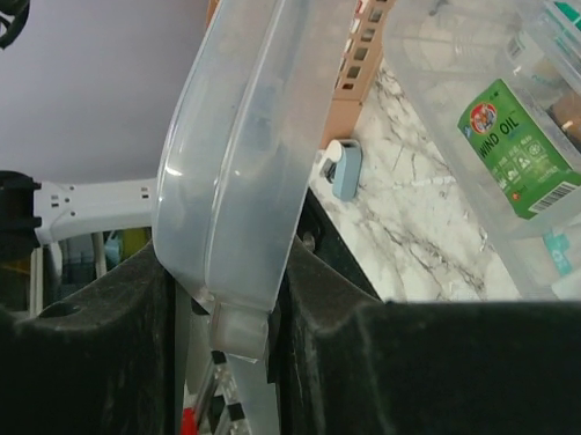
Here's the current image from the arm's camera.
Question: What's the green label near (529,169)'s width (centimeters)?
Answer: Around 2.9 cm, I'd say.

Question: Check the length of the green label near (529,169). (Unit: centimeters)
Answer: I'd put the green label near (529,169) at 5.9 cm.

Question: What is the distance between the camera and the green label near (529,169) (centimeters)?
Answer: Its depth is about 19.4 cm.

